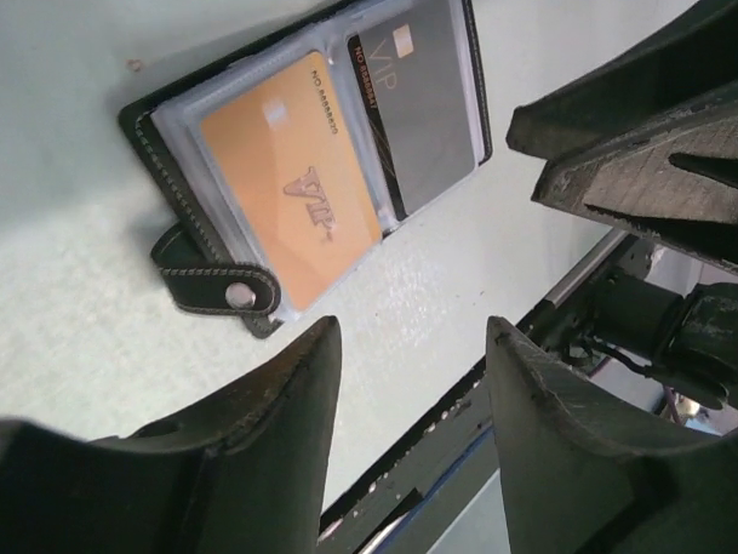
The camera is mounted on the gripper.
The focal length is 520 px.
Prompt: Would sliding the orange credit card at (276, 136) leftward in the image start closing the horizontal gap to the dark grey credit card at (405, 62)?
Response: no

Prompt: If the arm must stay on the far side of the dark grey credit card at (405, 62) from the orange credit card at (276, 136), which side of the dark grey credit card at (405, 62) should it be on, right or left?
Response: right

